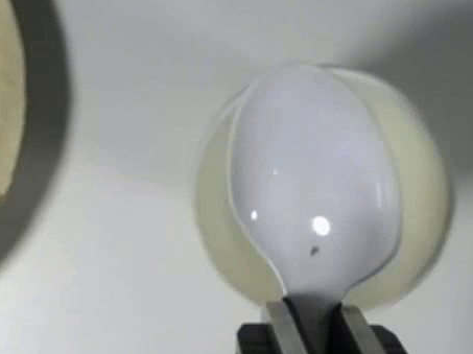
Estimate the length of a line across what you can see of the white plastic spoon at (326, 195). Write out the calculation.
Physical size ≈ 3.8 cm
Edges: (251, 239), (390, 160)
Size in pixels = √((390 − 251)² + (239 − 160)²) = 160 px
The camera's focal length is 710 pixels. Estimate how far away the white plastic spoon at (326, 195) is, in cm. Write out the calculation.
Distance = focal length × physical size ÷ size in pixels = 710 × 3.8 ÷ 160 = 16.9 cm
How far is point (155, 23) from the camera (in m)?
0.297
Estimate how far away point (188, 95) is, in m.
0.301
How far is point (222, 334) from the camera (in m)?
0.321
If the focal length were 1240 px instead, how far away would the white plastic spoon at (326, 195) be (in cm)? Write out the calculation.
Distance = focal length × physical size ÷ size in pixels = 1240 × 3.8 ÷ 160 = 29.4 cm
